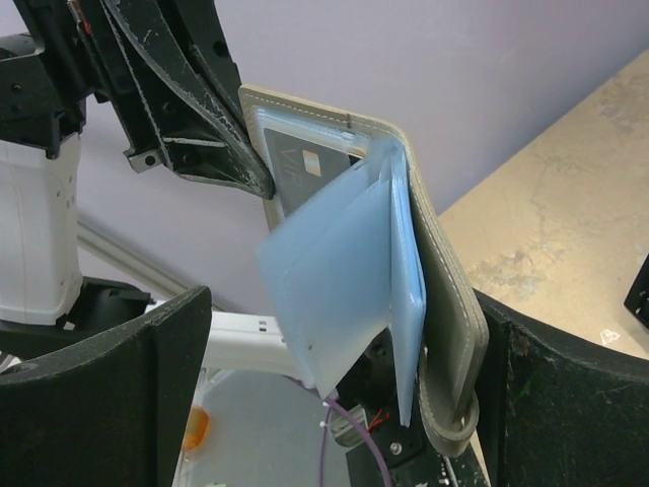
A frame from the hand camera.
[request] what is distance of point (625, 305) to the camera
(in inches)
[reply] I'd say 14.6 in.
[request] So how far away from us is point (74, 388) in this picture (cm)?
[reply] 7.1 cm from the camera.
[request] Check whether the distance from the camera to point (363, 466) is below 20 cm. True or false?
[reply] False
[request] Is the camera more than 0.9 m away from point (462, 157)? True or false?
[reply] False
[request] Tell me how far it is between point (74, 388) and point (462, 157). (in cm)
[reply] Just about 68.5 cm.
